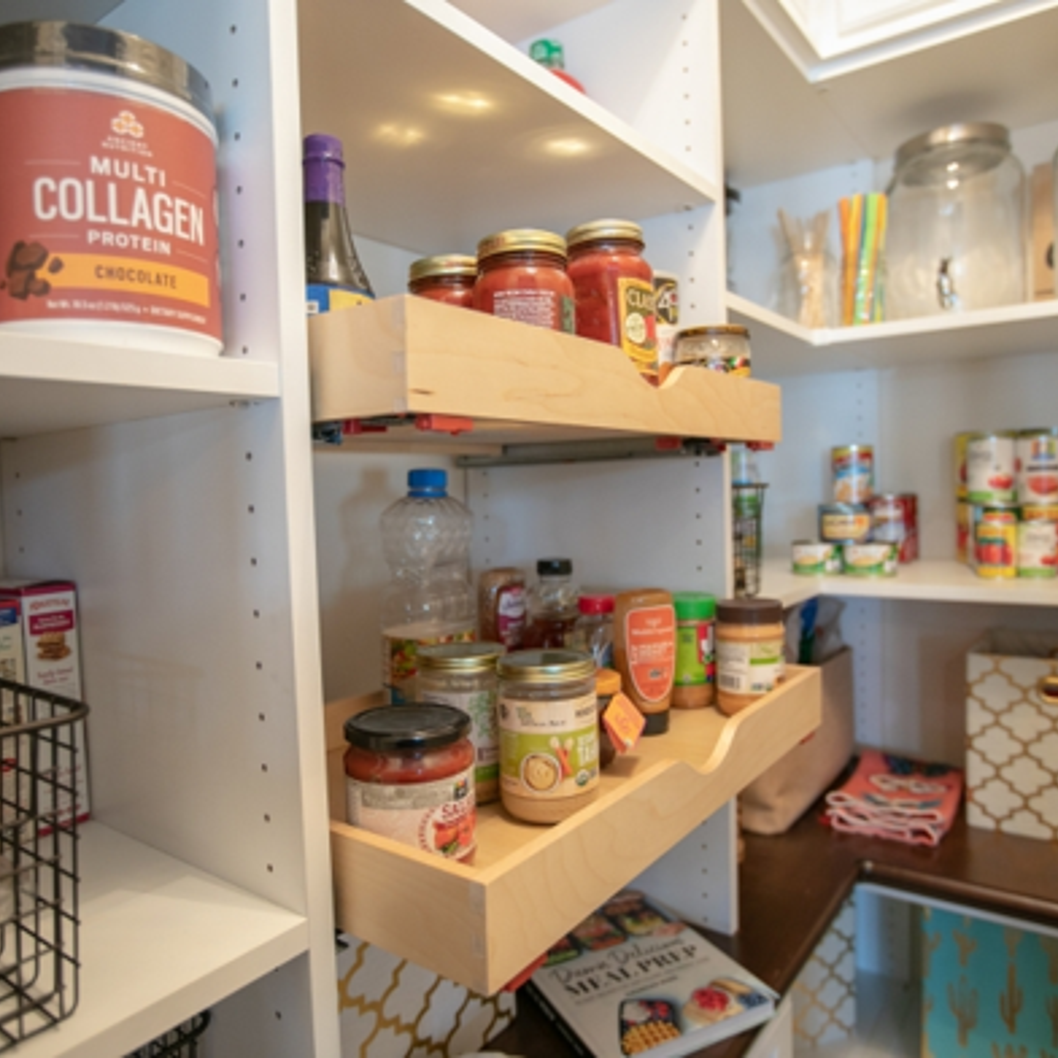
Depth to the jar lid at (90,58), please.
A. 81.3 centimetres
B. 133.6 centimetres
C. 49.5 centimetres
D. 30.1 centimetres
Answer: C. 49.5 centimetres
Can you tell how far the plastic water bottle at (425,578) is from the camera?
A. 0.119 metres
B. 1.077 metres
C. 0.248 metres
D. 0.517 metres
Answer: B. 1.077 metres
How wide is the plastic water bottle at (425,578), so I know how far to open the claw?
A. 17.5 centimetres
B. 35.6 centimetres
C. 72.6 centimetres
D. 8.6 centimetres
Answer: D. 8.6 centimetres
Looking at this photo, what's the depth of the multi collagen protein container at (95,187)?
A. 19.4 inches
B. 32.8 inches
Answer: A. 19.4 inches
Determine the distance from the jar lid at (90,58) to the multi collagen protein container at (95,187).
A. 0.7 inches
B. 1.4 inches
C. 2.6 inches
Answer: C. 2.6 inches
